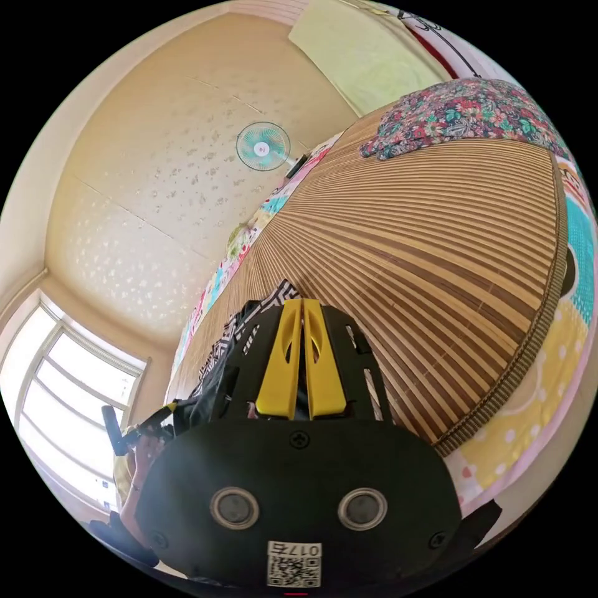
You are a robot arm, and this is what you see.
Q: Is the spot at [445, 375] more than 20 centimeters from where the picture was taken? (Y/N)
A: N
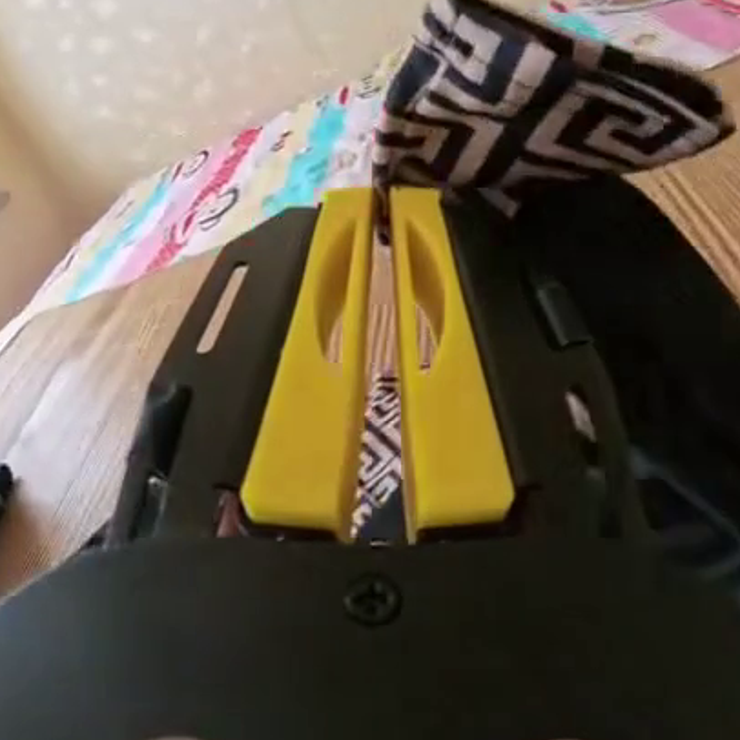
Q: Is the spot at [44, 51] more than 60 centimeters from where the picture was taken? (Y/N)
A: Y
